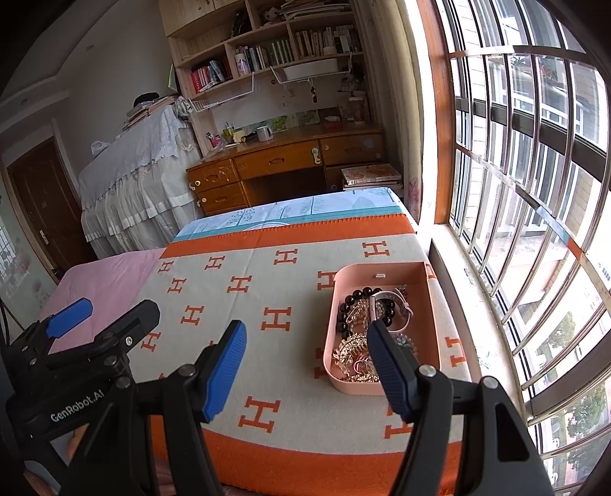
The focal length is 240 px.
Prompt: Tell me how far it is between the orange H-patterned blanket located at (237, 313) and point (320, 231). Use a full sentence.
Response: The distance of the orange H-patterned blanket located at (237, 313) from point (320, 231) is about 24.9 cm.

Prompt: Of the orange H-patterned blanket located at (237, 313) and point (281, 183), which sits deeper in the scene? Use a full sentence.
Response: Of the orange H-patterned blanket located at (237, 313) and point (281, 183), the more distant from the viewpoint is point (281, 183).

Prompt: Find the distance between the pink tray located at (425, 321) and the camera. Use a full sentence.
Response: The pink tray located at (425, 321) is at a depth of 27.2 cm.

